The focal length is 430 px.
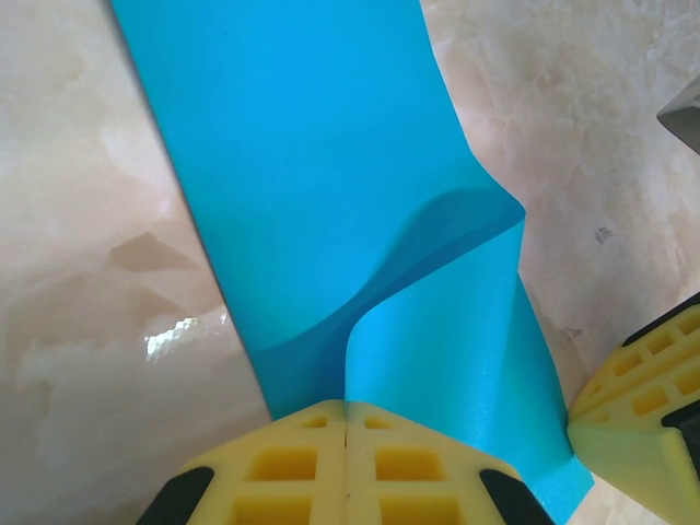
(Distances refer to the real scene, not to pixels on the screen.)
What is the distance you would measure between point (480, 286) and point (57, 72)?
11.3 cm

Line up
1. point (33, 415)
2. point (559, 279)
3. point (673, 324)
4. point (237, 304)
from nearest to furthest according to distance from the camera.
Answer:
point (33, 415) → point (237, 304) → point (673, 324) → point (559, 279)

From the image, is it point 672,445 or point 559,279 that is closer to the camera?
point 672,445

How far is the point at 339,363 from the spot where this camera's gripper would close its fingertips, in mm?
13

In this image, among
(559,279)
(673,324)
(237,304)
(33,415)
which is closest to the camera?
(33,415)

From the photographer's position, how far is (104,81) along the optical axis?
84mm

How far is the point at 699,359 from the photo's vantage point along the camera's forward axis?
0.110 meters

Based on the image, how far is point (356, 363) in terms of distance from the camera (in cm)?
9.6

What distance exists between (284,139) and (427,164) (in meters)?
0.047

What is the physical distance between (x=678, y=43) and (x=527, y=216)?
0.240 metres

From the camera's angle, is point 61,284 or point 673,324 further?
point 673,324

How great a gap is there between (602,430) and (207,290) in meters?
0.111

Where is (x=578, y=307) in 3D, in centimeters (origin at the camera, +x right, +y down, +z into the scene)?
(8.8, 1.6, 16.1)

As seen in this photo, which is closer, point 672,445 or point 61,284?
point 61,284

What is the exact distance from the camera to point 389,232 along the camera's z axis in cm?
11.5

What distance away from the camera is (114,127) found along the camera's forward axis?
84mm

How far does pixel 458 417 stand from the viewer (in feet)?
0.364

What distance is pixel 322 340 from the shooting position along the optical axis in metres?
0.098

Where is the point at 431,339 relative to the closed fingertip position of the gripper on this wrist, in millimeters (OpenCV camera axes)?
(22, -15, 17)

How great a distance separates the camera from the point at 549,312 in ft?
0.494

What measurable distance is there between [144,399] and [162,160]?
0.047 metres

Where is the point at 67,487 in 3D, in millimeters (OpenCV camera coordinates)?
(-46, 36, 70)

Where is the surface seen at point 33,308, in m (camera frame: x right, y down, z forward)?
(-0.052, 0.007, 0.072)

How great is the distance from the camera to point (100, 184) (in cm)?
8.1

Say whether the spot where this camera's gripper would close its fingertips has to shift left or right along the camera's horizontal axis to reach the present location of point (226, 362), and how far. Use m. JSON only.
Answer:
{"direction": "left", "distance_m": 0.025}

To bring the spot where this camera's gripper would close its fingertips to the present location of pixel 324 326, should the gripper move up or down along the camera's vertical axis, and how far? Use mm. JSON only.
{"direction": "up", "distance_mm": 20}

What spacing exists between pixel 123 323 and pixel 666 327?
0.149 m
